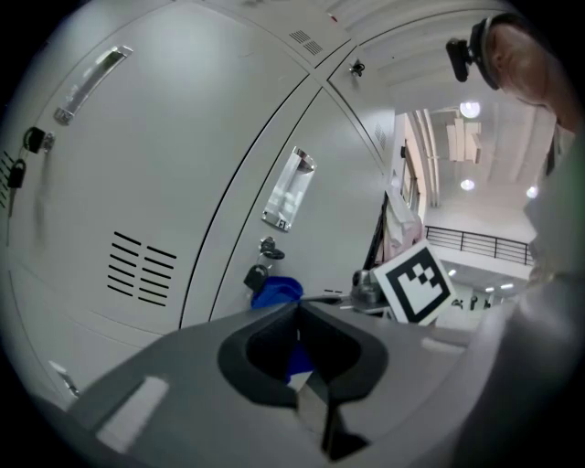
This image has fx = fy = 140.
I'd like the distance from the camera to the spot at pixel (252, 124). A rough figure will do.

126 millimetres

Work out how far the spot at pixel (397, 154) is from the spot at pixel (337, 138). A rough figure will do.

2190 millimetres

what's the real distance the spot at pixel (270, 189) to the spot at pixel (252, 124)
A rough figure will do.

78 millimetres

How far away does the spot at pixel (337, 138) sit from the point where this was shot? A rough figure will do.

203 millimetres

Does the gap between the lens and the spot at pixel (182, 224) exceed 50 millimetres?

Yes

Which one's nearer, the spot at pixel (256, 177) or the spot at pixel (412, 162)?

The spot at pixel (256, 177)

